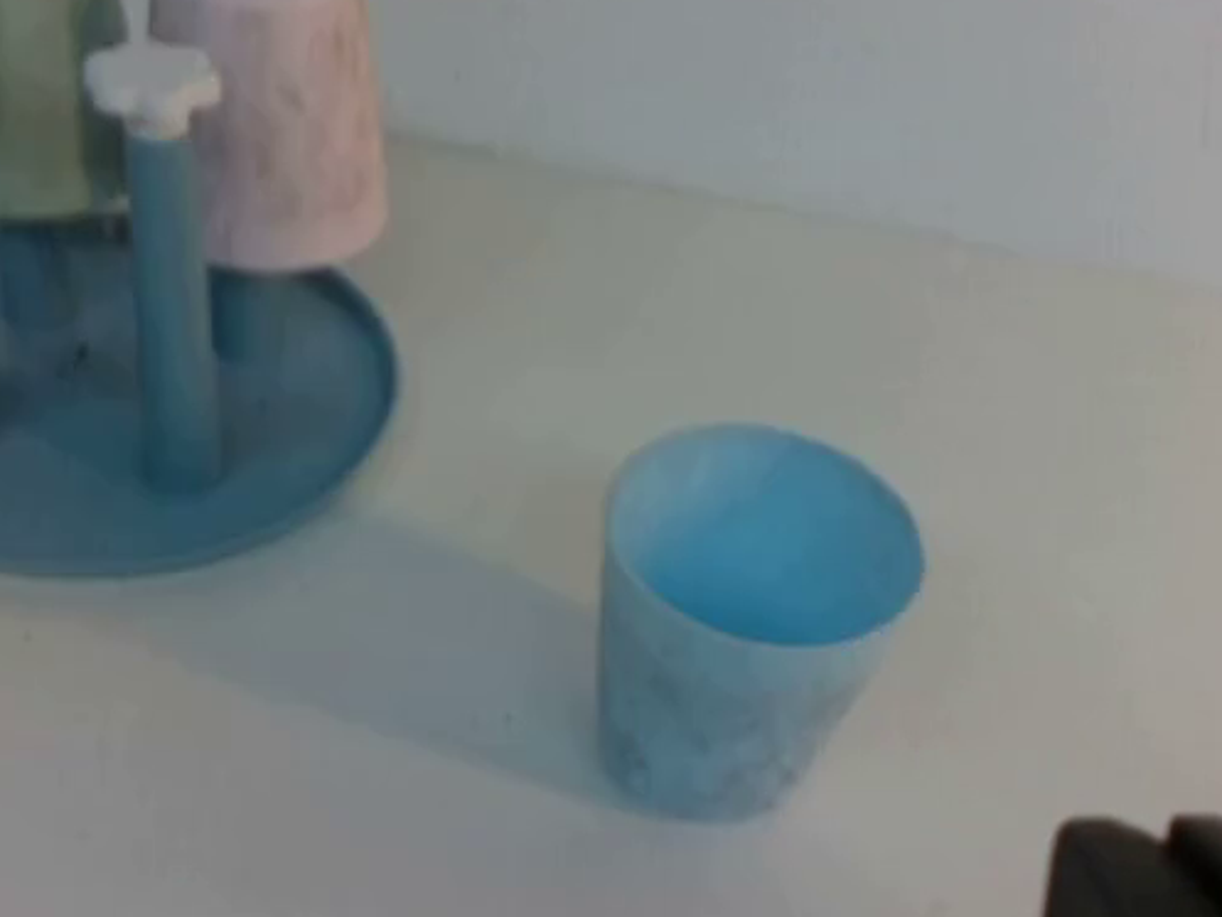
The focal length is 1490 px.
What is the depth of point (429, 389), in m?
0.52
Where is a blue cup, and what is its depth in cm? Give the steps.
Location: (765, 561)
Edge pixels: (753, 812), (769, 429)
Span in pixels = sqrt((769 - 753)**2 + (812 - 429)**2) = 383 px
Actual span ~ 10.2 cm
Distance = focal length * actual span / span in pixels = 1490 * 10.2 / 383 = 39.7 cm
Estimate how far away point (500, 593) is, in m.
0.45
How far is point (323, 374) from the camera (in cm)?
51.5
